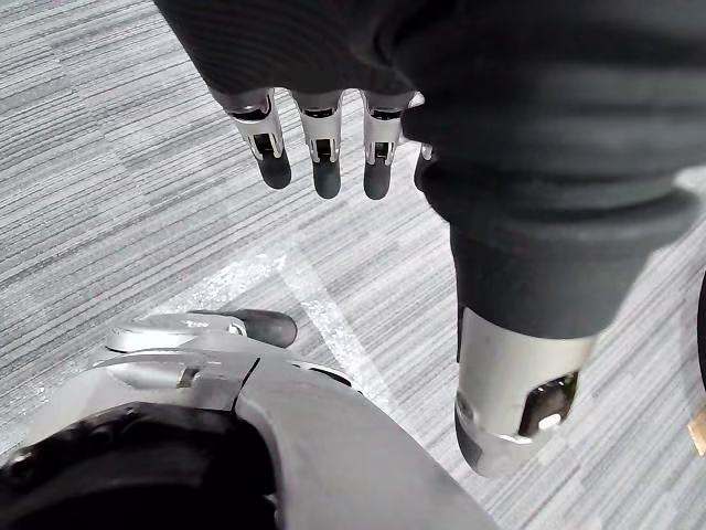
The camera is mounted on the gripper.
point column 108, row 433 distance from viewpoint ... 124 millimetres
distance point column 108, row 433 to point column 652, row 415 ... 1090 millimetres
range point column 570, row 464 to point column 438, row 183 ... 896 millimetres
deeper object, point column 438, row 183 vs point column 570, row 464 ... point column 570, row 464
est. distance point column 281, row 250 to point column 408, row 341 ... 285 millimetres
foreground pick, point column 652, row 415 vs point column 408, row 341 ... point column 408, row 341
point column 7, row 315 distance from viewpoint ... 448 millimetres
